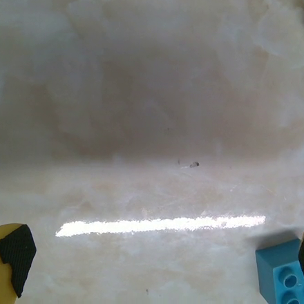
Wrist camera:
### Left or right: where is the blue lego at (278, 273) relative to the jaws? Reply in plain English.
With respect to the fingers, the blue lego at (278, 273) is located on the right.

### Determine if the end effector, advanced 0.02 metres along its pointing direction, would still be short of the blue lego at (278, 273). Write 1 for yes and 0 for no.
1

